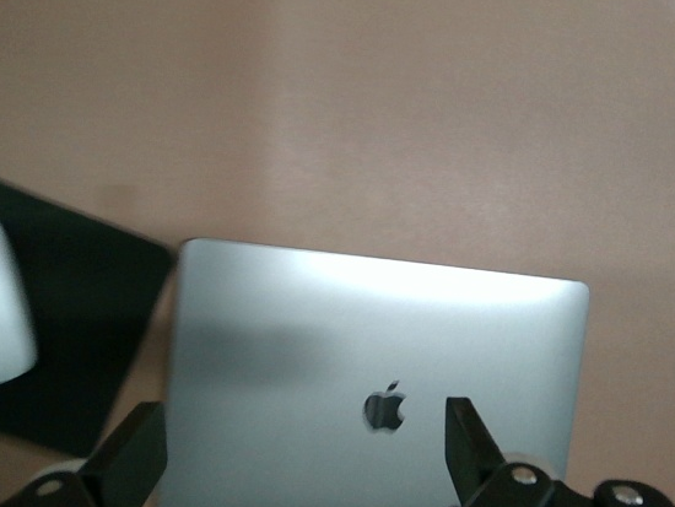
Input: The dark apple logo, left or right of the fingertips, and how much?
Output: right: 4.2 cm
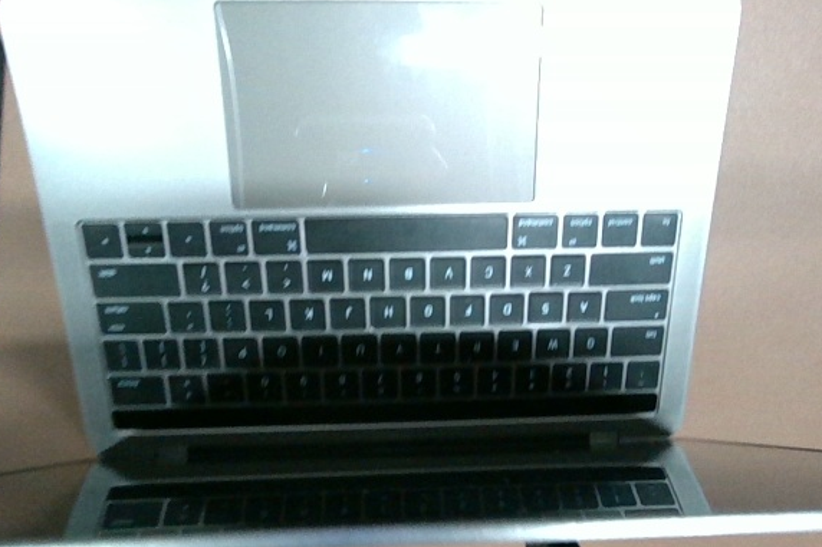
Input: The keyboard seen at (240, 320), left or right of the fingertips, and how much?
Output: left: 6.5 cm
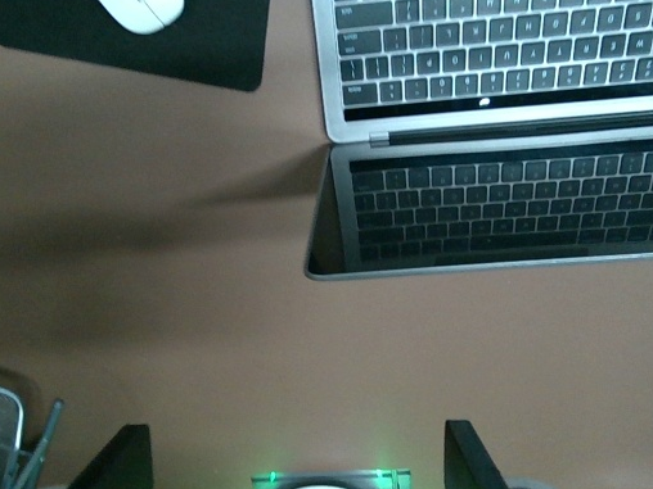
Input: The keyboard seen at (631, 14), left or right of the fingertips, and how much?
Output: right: 21.9 cm
